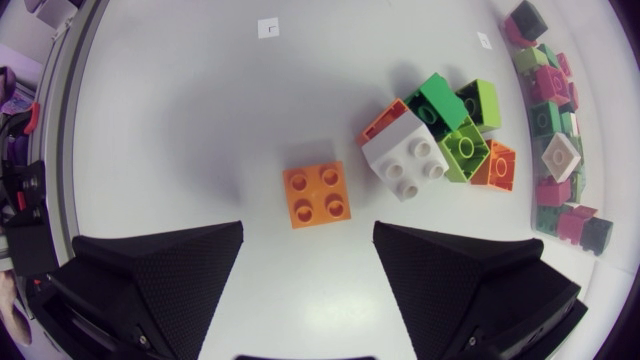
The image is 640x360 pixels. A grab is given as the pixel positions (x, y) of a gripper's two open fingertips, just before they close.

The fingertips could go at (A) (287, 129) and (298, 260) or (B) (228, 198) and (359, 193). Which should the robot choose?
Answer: A

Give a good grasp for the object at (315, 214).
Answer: [[296, 139], [337, 244]]

